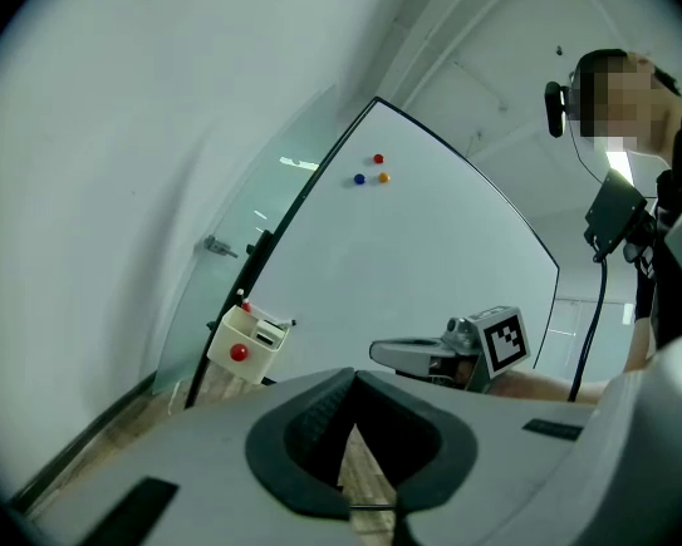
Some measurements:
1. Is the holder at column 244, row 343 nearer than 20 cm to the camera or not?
no
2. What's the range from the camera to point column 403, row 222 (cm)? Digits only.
47.5
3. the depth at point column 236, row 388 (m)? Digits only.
1.336
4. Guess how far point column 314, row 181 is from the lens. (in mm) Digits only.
446
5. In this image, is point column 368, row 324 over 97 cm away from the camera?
no
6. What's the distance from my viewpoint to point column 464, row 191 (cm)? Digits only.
51.6
